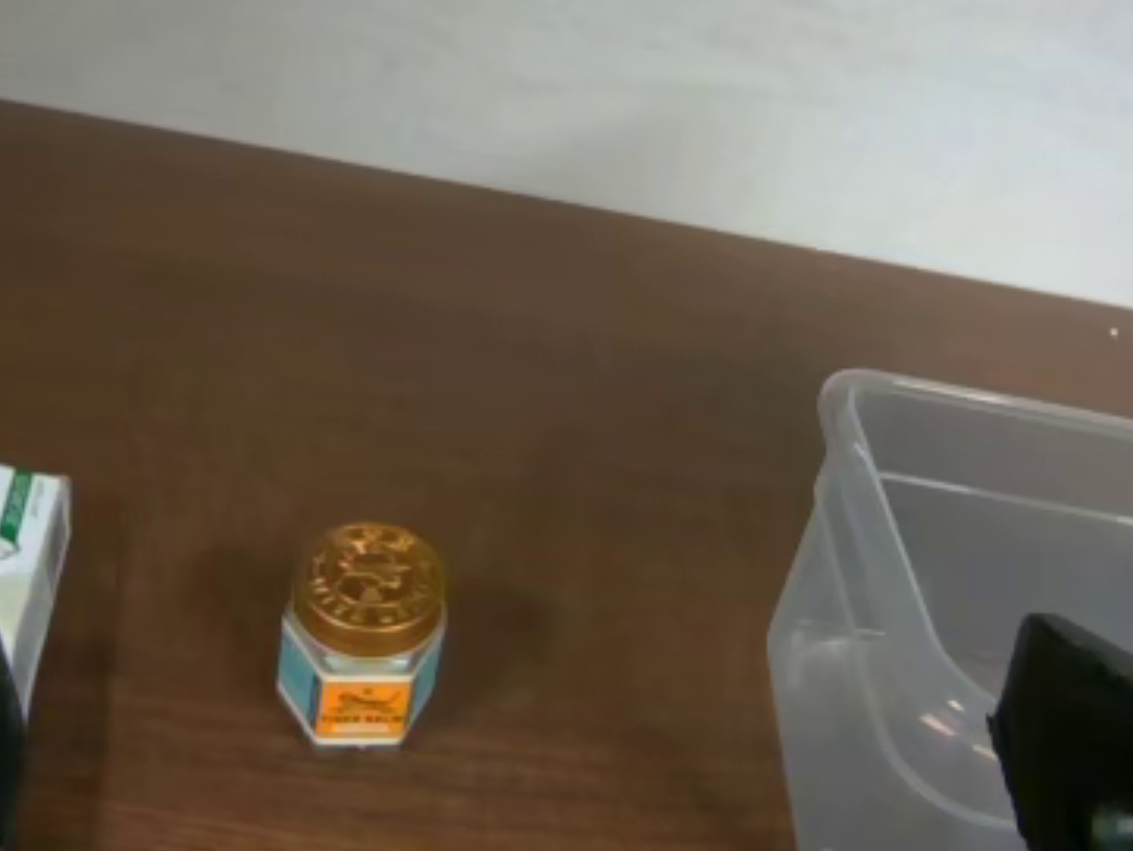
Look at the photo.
**Could a parallel gripper set to 2.7 cm close around the small gold-lidded jar near (367, 608)? Return JSON.**
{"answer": false}

**How long is it, the small gold-lidded jar near (367, 608) in centimeters? Return JSON.**
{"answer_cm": 5.9}

